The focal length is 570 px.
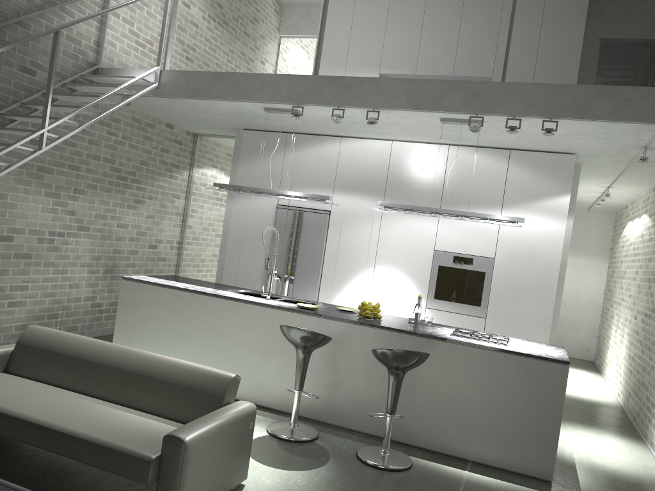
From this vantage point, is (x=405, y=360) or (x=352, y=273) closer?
(x=405, y=360)

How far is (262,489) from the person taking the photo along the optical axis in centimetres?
369

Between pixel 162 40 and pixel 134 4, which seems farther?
pixel 134 4

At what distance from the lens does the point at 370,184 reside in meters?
7.07

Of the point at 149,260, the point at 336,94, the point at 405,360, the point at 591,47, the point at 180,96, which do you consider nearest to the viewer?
the point at 405,360

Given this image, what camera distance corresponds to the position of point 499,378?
4655 mm

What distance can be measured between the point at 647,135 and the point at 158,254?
6.33 meters

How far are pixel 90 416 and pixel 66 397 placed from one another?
42 cm

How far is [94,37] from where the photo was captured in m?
6.63

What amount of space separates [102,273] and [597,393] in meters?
7.10

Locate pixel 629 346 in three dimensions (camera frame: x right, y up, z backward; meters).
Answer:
(4.14, -1.39, -7.77)

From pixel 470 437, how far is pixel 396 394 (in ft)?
2.68

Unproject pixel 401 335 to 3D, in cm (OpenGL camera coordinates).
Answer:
(64, -79, -494)

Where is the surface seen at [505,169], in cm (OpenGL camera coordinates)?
(204, 88, -653)

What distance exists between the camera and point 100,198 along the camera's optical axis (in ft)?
23.2

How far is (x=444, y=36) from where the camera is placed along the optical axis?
8953mm

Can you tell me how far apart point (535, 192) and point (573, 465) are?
9.54 feet

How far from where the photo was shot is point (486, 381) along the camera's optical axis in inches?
185

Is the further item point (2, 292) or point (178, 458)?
point (2, 292)

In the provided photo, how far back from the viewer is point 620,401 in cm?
784

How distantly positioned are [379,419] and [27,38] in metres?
4.42

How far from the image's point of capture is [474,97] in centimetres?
520

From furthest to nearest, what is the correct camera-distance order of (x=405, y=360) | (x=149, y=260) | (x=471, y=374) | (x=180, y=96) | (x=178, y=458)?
(x=149, y=260), (x=180, y=96), (x=471, y=374), (x=405, y=360), (x=178, y=458)
